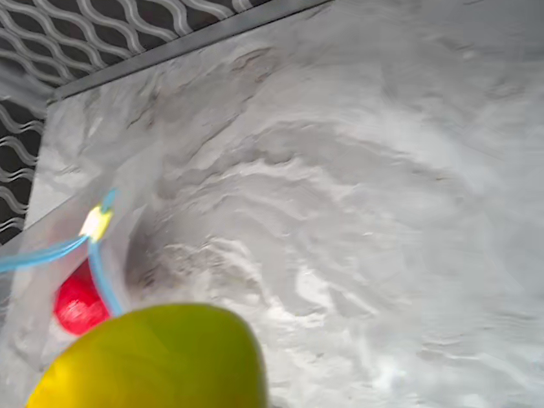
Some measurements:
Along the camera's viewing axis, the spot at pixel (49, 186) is 22.6 inches out.
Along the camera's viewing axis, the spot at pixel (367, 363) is 12.3 inches out.
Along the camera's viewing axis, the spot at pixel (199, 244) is 15.9 inches out.
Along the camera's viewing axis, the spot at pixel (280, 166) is 15.0 inches out.
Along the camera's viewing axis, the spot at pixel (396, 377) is 11.9 inches out.
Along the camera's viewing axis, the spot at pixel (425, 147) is 13.0 inches out.
